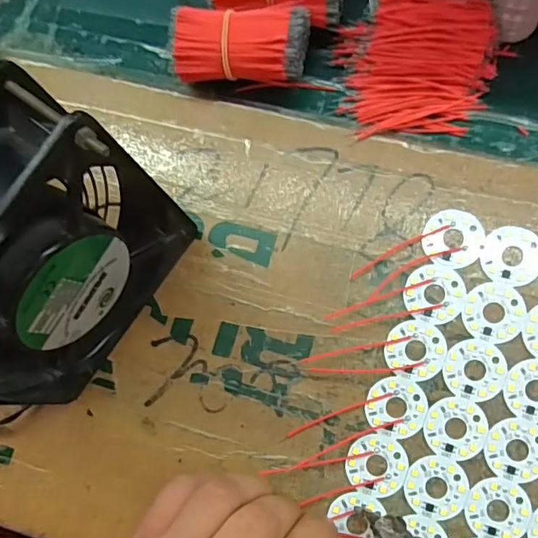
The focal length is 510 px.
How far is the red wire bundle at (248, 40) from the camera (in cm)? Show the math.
Endpoints: (170, 43), (307, 46)
Real size ≈ 7.4 cm
Size in the image = √((307 - 170)² + (46 - 43)²) = 137 px
Distance = focal length · real size / size in the image = 510 · 7.4 / 137 = 27.5 cm
